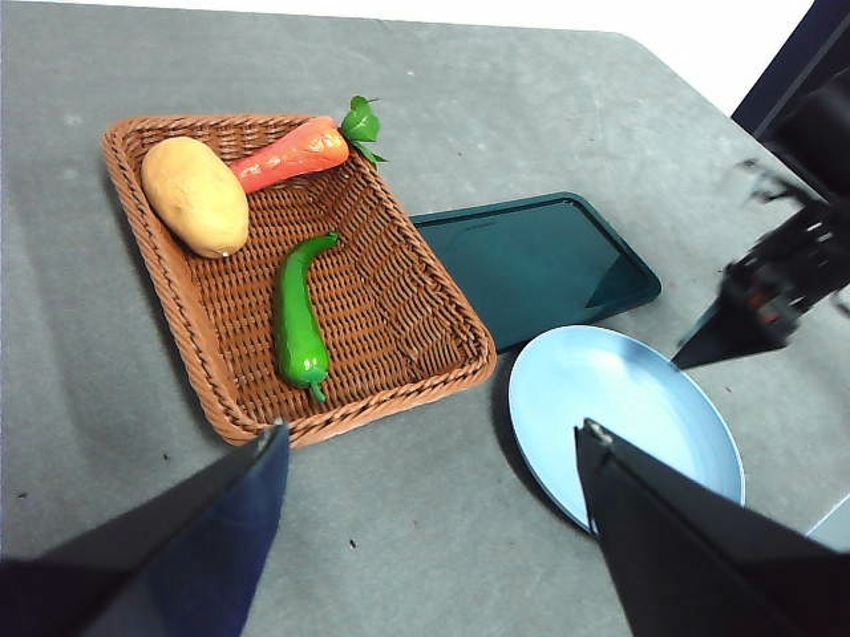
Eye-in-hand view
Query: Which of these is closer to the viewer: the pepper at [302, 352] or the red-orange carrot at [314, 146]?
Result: That would be the pepper.
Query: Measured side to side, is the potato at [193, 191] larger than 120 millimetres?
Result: No
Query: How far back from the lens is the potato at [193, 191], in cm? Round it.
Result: It's 41 centimetres away.
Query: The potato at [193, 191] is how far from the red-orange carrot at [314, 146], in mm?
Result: roughly 115 millimetres
